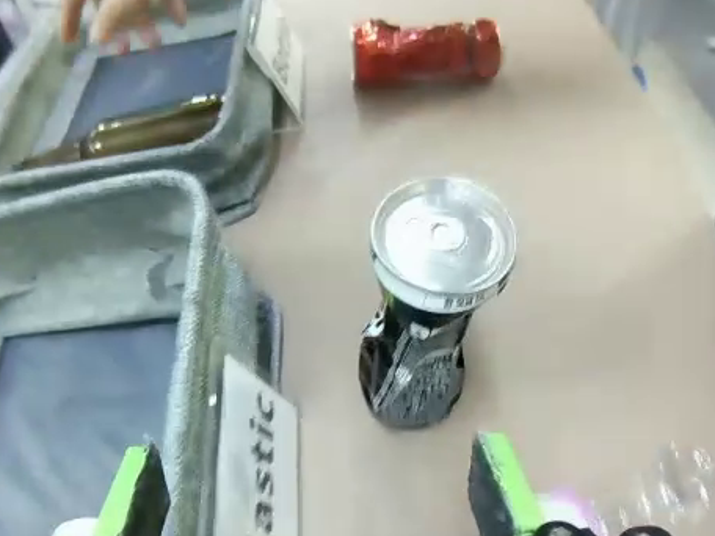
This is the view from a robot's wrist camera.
Q1. Where in the image do you see the dark can, and how far from the camera (in cm)? Not visible? Then just say "unknown".
A1. column 433, row 311, 19 cm

